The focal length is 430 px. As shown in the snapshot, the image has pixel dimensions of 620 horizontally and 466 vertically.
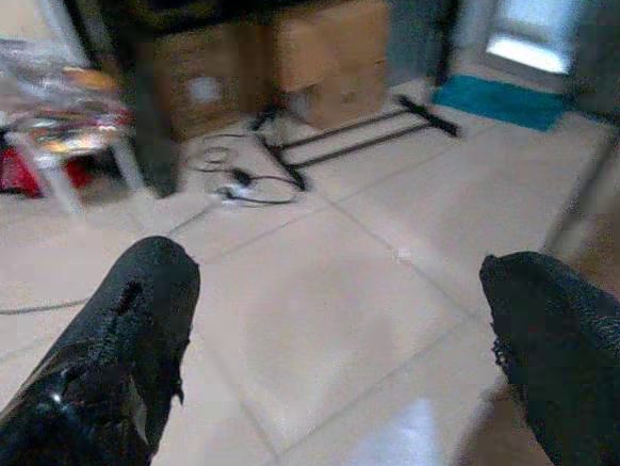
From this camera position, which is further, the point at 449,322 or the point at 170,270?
the point at 449,322

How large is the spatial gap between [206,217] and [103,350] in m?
1.284

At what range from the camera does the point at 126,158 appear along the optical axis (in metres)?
1.339

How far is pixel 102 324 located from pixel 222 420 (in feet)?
2.950

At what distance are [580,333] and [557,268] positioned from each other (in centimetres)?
1.7

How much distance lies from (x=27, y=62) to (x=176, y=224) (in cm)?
61.0

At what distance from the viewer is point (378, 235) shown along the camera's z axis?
3.969 feet

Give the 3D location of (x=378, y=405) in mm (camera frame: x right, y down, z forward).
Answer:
(138, 347, 880)

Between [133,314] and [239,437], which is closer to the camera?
[133,314]

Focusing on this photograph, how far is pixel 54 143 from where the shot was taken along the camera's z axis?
1.165 metres

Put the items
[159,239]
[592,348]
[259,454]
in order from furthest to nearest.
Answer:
1. [259,454]
2. [159,239]
3. [592,348]

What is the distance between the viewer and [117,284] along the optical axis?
74 mm

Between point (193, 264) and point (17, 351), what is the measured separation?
115.0 centimetres

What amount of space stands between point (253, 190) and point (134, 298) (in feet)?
4.349

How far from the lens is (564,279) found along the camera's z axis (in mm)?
79

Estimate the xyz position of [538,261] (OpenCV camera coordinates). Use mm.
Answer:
(45, 6, 86)

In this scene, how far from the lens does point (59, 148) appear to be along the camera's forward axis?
3.826 ft

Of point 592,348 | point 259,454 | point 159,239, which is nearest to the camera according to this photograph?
point 592,348

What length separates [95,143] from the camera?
3.891 feet

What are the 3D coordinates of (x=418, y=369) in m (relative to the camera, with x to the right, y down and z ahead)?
(0.229, 0.289, 0.927)

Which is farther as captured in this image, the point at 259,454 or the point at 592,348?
the point at 259,454

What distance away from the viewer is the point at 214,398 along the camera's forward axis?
90.7cm

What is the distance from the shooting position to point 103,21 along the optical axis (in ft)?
3.506
